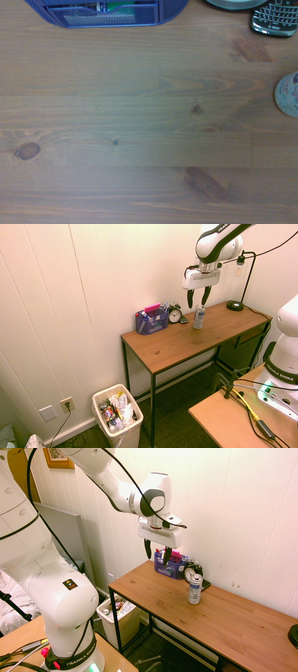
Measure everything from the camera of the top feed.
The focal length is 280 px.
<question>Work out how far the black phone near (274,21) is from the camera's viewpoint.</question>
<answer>about 37.8 cm</answer>
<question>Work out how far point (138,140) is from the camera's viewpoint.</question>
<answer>about 37.8 cm</answer>
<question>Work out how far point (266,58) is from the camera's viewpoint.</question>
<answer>about 38.7 cm</answer>
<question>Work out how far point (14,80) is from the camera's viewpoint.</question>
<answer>about 39.1 cm</answer>
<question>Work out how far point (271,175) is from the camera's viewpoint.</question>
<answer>about 36.9 cm</answer>
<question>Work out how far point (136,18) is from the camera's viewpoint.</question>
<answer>about 37.6 cm</answer>
